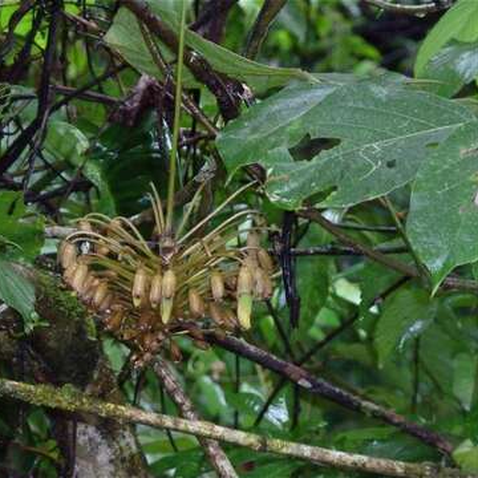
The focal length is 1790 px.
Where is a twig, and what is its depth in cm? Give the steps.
Pixel: (325, 389)
Endpoints: (203, 331), (450, 448)
Apparent size = √((450 - 203)² + (448 - 331)²) = 273 px
Physical size ≈ 26.2 cm
Depth = focal length · physical size / apparent size = 1790 · 26.2 / 273 = 171.8 cm
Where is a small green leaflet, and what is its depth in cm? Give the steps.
Pixel: (349, 118)
Endpoints: (222, 156), (472, 118)
Apparent size = √((472 - 222)² + (156 - 118)²) = 253 px
Physical size ≈ 18.5 cm
Depth = focal length · physical size / apparent size = 1790 · 18.5 / 253 = 130.9 cm
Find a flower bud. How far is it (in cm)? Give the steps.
Pixel: (167, 295)
Endpoints: (165, 323), (170, 270)
Apparent size = √((170 - 165)² + (323 - 270)²) = 53 px
Physical size ≈ 4.1 cm
Depth = focal length · physical size / apparent size = 1790 · 4.1 / 53 = 138.5 cm
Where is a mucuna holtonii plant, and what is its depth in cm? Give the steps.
Pixel: (167, 272)
Endpoints: (64, 272), (271, 275)
Apparent size = √((271 - 64)² + (275 - 272)²) = 207 px
Physical size ≈ 16.3 cm
Depth = focal length · physical size / apparent size = 1790 · 16.3 / 207 = 141.0 cm
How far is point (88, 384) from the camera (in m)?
1.56
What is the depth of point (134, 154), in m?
1.83
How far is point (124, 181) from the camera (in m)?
1.83
